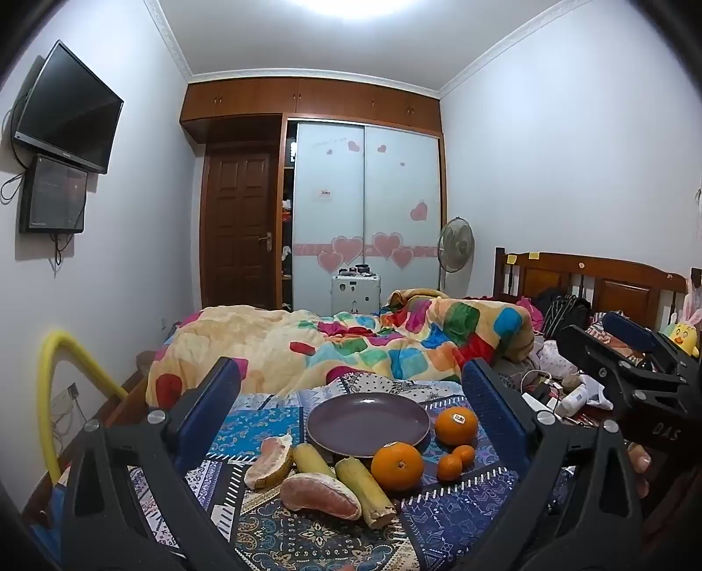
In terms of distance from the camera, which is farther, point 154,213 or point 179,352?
point 154,213

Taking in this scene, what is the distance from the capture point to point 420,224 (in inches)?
94.48

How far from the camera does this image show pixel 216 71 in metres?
1.70

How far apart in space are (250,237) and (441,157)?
2103 millimetres

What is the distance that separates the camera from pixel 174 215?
2.04m

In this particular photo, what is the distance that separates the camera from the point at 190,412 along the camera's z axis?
73 mm

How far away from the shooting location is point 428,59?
5.475 feet

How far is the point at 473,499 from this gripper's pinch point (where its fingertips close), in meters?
0.27

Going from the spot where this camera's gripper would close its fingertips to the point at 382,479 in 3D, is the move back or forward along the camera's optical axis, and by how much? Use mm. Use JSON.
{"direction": "forward", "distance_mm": 115}

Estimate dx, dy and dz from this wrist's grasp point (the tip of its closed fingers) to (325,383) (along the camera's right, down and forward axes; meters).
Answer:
(-0.063, 0.209, 0.492)

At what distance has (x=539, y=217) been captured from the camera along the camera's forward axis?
1.34 meters

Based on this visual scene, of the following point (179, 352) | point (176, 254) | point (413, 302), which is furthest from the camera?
point (176, 254)

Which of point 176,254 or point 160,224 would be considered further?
point 176,254

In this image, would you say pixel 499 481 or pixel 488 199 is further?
pixel 488 199

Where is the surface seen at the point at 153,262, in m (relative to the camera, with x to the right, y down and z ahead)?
(-1.526, -0.160, 1.666)

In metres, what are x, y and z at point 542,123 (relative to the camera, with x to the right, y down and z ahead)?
(1.187, -0.999, 1.145)

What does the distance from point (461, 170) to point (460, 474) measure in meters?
2.39

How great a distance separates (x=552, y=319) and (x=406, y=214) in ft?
5.38

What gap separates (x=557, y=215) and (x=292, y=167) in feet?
6.72

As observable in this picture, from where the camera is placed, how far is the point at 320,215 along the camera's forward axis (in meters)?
2.23

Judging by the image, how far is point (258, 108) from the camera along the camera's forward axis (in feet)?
6.32

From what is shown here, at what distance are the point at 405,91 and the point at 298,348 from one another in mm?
2646

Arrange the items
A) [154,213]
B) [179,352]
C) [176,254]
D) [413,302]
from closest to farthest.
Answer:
[179,352] < [413,302] < [154,213] < [176,254]

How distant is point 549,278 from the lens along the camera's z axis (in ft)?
4.14

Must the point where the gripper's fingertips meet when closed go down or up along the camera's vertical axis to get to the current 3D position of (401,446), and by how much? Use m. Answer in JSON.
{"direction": "down", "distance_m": 0.157}

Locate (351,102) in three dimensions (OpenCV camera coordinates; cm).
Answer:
(-0.7, -167.1, 209.8)

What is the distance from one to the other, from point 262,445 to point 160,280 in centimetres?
205.3
